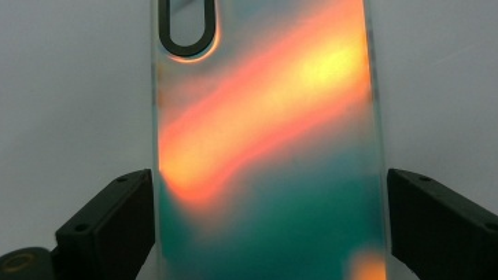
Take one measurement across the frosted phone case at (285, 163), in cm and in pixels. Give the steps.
True size ~ 6.6 cm
Edge pixels: (160, 167), (381, 161)
Apparent size = sqrt((381 - 160)**2 + (167 - 161)**2) = 221 px
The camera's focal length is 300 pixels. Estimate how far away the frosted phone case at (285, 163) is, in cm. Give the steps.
Distance from the camera = focal length * true size / apparent size = 300 * 6.6 / 221 = 9.0 cm
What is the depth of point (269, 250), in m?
0.088
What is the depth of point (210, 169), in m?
0.088
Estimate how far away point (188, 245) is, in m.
0.089
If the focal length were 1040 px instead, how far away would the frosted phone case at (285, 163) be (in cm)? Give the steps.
Distance from the camera = focal length * true size / apparent size = 1040 * 6.6 / 221 = 31.1 cm
